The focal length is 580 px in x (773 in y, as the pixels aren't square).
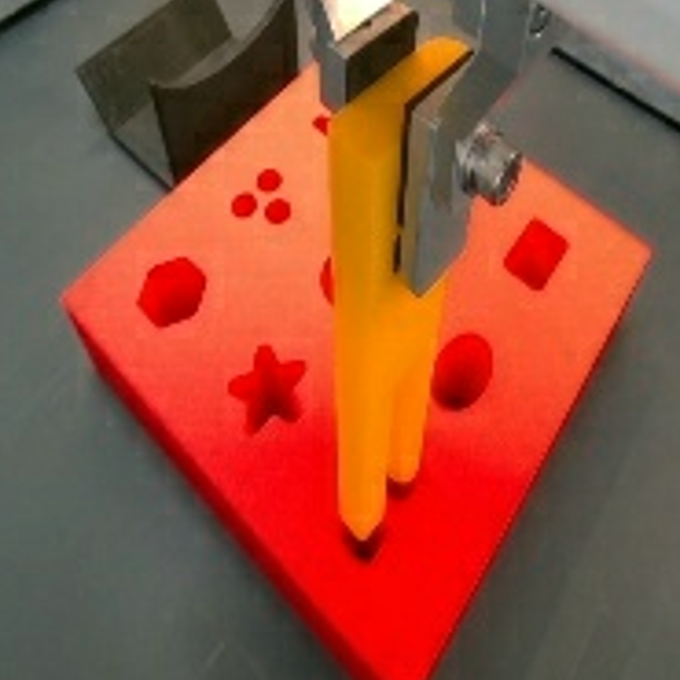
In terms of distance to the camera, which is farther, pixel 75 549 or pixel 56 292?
pixel 56 292

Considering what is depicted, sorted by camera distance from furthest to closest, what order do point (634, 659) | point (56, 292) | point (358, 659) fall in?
point (56, 292), point (634, 659), point (358, 659)

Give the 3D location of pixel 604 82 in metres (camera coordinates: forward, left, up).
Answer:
(0.453, -0.213, 0.155)

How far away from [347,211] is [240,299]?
7.10 inches

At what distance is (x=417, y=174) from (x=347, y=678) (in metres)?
0.21

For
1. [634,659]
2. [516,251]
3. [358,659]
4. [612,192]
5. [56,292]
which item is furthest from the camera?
[612,192]

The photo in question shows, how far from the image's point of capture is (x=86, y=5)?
0.50 metres

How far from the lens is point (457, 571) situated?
0.24 meters

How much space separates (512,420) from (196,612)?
167 mm

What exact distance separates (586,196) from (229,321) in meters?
0.26

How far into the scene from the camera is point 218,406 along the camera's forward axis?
275mm

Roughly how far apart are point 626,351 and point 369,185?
0.919 ft

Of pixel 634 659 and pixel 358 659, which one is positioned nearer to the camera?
pixel 358 659

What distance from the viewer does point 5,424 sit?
32.7cm

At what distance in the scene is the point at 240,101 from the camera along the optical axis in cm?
39.8

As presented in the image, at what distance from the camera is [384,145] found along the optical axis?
0.12 meters

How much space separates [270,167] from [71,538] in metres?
0.19

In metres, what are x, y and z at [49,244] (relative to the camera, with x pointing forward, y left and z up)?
(0.384, 0.191, 0.047)

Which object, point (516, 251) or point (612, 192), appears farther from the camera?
point (612, 192)

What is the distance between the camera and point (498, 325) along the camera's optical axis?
0.29 meters

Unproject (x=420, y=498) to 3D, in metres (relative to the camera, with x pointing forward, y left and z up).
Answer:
(0.254, -0.036, -0.052)

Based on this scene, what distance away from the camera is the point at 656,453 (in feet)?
1.03

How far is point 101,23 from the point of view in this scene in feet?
1.61
